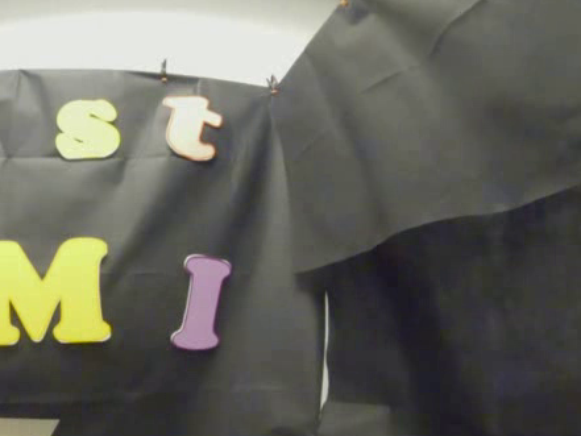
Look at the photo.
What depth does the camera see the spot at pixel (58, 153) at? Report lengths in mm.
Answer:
920 mm
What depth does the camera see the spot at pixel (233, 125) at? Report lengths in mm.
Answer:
1193 mm
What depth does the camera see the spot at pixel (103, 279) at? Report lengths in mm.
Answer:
882 mm
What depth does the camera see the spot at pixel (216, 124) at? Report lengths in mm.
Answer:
1162 mm
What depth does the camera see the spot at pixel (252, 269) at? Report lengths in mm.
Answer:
1093 mm
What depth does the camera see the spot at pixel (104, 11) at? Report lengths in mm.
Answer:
1204 mm
